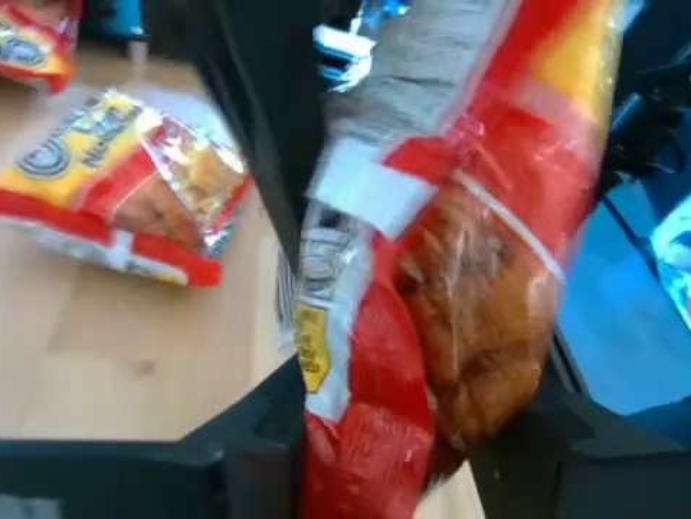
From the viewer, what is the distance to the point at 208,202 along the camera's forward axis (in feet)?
0.884

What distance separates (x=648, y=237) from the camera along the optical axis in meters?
2.235

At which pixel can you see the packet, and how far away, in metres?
[376,431], 0.068 metres

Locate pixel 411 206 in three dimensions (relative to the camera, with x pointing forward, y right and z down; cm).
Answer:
(7.1, 1.0, -0.8)

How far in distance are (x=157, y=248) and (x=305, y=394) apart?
0.621ft

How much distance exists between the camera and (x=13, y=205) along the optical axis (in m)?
0.229

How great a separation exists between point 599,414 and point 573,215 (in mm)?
30

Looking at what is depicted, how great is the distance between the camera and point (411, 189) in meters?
0.071

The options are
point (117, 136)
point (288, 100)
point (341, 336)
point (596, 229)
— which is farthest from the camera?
point (596, 229)

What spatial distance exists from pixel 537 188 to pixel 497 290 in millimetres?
17

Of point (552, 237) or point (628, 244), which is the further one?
point (628, 244)

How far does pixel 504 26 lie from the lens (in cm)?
7.2

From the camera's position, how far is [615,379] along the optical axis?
1526mm

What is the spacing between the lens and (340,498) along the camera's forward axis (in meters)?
0.068

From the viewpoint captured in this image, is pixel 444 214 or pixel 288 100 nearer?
pixel 444 214

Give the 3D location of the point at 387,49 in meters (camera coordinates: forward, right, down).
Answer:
(0.079, 0.007, -0.036)

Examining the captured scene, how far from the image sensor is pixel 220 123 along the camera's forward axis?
1.231ft
